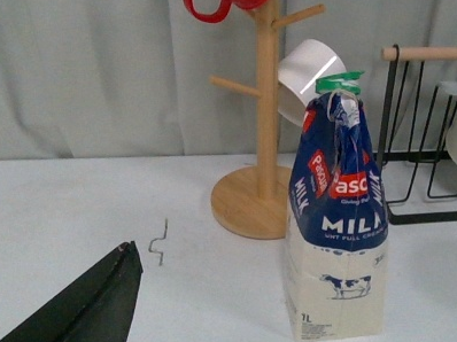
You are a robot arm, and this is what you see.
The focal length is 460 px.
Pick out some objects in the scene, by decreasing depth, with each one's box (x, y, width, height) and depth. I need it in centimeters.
1. white mug: [278, 39, 69, 87]; 46.6 cm
2. milk carton: [284, 92, 103, 250]; 32.9 cm

